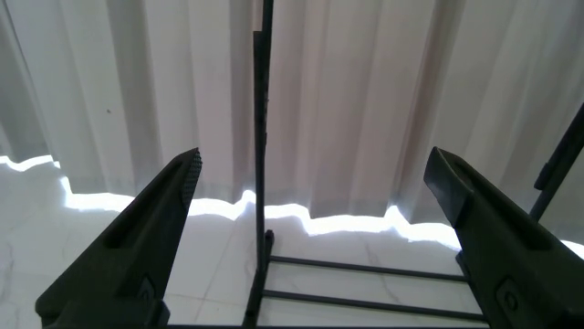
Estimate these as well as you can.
The estimated depth of the spot at (183, 291) from the camera is 901 mm.
The spot at (139, 104) lies at roughly 1129 mm from the camera.
The distance between the lens and the spot at (186, 99) is 1110 mm.
The distance between the lens and the spot at (270, 258) is 1025 mm.
From the lens, the spot at (77, 224) is about 1100 mm away.
From the look of it, the spot at (457, 79) is 967 mm from the camera.
